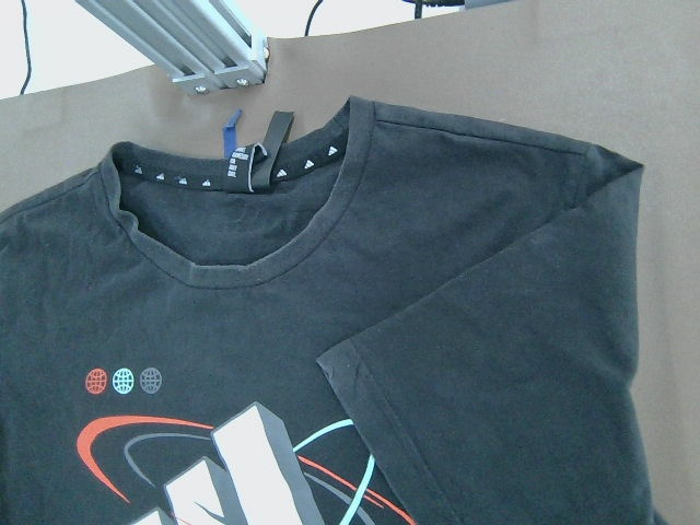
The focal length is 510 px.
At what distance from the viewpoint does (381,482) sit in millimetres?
296

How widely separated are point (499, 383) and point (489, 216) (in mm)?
97

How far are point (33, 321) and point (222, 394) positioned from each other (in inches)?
6.67

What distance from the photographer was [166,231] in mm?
361

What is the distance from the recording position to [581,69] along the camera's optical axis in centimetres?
30.0

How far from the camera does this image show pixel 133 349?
0.356m

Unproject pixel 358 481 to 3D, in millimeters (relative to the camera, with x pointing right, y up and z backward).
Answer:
(4, -131, -300)

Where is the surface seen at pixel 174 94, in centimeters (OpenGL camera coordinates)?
(-13.2, 12.4, -37.7)

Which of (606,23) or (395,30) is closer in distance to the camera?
(606,23)

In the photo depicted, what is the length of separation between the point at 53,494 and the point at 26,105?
31.0 centimetres

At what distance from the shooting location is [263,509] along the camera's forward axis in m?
0.314

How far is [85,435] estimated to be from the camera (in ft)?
1.167

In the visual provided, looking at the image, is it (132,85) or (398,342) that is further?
(132,85)

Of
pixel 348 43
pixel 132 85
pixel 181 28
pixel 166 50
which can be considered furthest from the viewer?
pixel 132 85

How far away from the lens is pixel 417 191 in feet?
1.033

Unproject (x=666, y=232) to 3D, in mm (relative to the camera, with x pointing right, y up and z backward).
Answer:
(170, 15, -273)

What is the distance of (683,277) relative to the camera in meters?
0.267

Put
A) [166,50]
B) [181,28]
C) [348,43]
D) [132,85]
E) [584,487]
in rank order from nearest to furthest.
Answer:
1. [584,487]
2. [181,28]
3. [166,50]
4. [348,43]
5. [132,85]

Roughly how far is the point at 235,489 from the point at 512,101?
0.298 metres

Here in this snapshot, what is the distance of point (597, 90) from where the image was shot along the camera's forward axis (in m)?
0.295

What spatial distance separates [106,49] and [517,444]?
0.559m

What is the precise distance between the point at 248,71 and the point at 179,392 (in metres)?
0.221

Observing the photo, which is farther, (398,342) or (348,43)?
(348,43)
